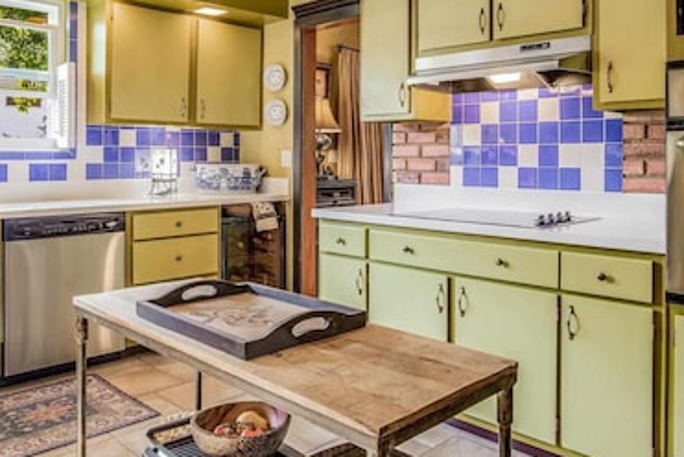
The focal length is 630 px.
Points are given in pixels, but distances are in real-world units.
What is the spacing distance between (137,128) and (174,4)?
0.91 m

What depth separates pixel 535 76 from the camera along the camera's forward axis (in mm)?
2810

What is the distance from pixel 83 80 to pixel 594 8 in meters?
3.22

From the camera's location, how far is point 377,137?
6.59 m

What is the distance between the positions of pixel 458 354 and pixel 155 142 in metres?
3.70

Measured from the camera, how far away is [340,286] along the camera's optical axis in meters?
3.36

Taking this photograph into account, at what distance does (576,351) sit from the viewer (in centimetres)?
238

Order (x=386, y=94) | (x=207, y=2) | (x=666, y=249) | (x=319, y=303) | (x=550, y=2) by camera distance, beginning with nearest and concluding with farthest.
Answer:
(x=319, y=303), (x=666, y=249), (x=550, y=2), (x=386, y=94), (x=207, y=2)

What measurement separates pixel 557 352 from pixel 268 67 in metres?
3.21

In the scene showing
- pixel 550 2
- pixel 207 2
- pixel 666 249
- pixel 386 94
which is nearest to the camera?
pixel 666 249

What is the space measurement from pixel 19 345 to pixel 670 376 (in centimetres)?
310

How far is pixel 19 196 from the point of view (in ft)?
13.1

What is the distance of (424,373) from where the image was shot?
1.28m

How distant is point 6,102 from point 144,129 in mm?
877

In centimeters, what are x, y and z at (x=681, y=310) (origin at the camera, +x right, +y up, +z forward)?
(113, -27, 205)

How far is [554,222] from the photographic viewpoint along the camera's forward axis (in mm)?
2717

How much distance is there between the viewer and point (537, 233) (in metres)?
2.45

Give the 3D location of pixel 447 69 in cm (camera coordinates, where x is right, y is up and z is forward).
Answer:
(52, 78, 300)

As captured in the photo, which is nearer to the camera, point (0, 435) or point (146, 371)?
point (0, 435)

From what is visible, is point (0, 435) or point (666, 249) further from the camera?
point (0, 435)

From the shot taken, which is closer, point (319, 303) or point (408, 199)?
point (319, 303)

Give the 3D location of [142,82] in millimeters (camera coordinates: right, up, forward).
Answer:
(-1310, 975, 4150)

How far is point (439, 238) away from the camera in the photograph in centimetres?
281
